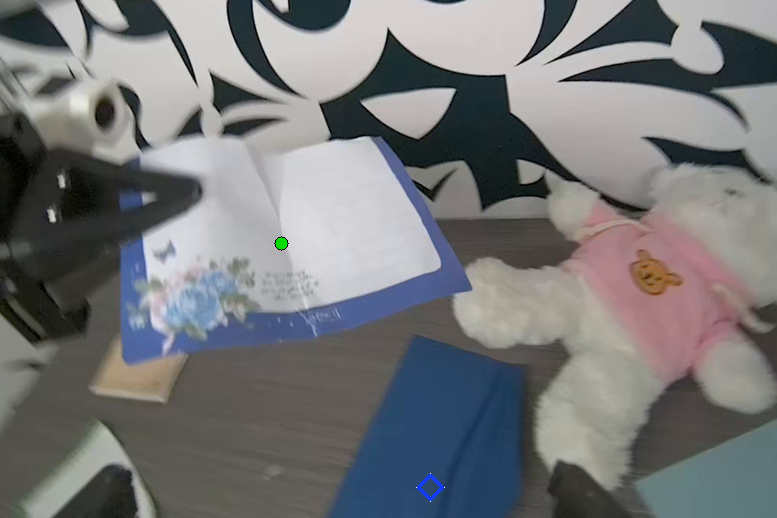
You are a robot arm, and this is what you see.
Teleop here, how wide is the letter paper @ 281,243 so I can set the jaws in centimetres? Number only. 16.1
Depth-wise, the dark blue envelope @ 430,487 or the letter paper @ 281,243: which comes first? letter paper
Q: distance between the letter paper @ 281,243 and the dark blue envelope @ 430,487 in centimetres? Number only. 30.3
